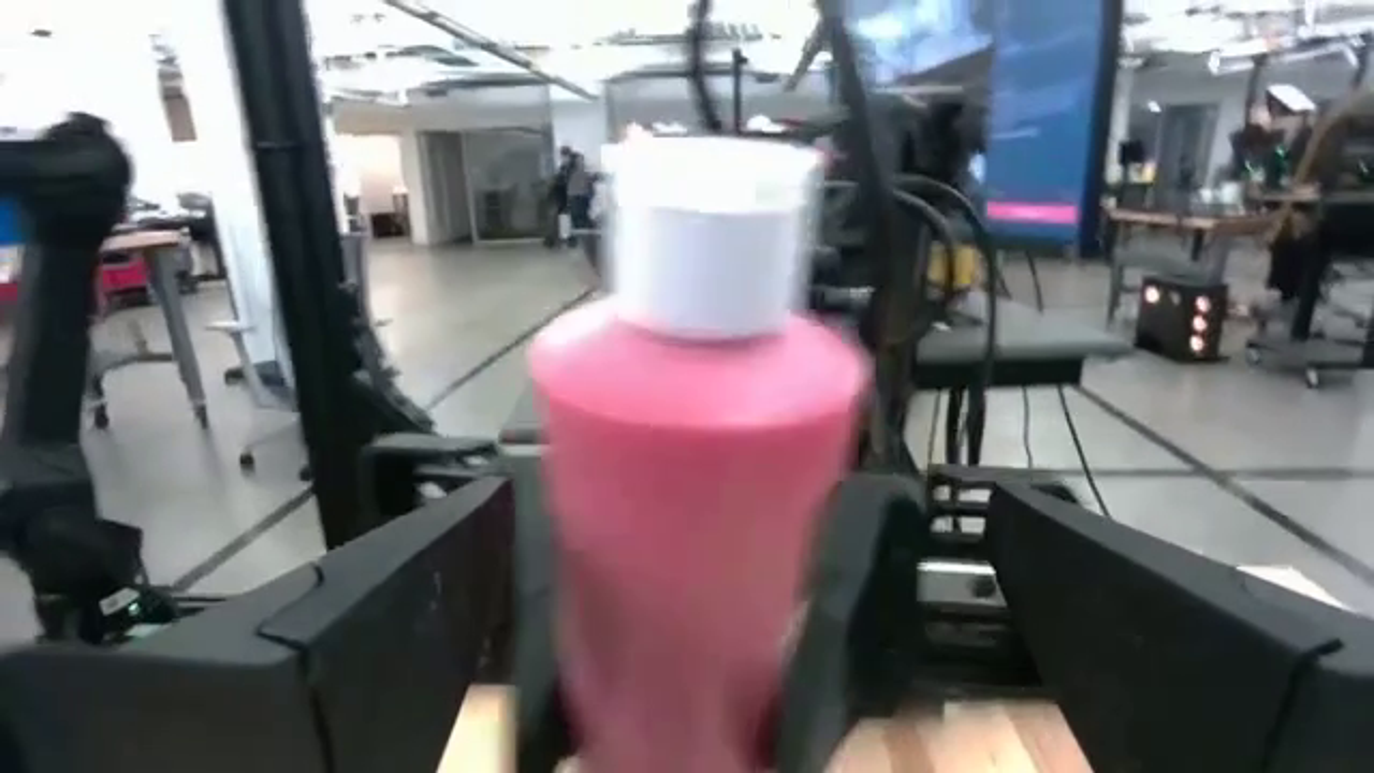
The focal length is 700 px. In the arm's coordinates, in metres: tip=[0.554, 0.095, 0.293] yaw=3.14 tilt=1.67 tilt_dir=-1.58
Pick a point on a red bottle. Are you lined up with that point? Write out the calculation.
Red bottle: at (694, 430)
Where the gripper would land if lowered vertically: (755, 680)
Offset right in the picture ≈ -0.009 m
Offset up in the picture ≈ -0.020 m, after correcting for the viewing angle (in raw pixels, the point is above the landing spot)
Picture right, in the arm's axes = (cos(yaw), sin(yaw)) = (cos(3.14), sin(3.14)) = (-1.000, 0.002)
Picture up, in the arm's axes = (-sin(yaw), cos(yaw)) = (-0.002, -1.000)
Move = offset right × picture right + offset up × picture up = -0.009 × (-1.000, 0.002) + (-0.020) × (-0.002, -1.000) = (0.009, 0.020) m
New position = tip + move = (0.554, 0.095) + (0.009, 0.020) = (0.563, 0.115) m
Distance to move = √(0.009² + 0.020²) = 0.022 m
Lined up (within 0.02 m)? 0.022 ≥ 0.02, so no
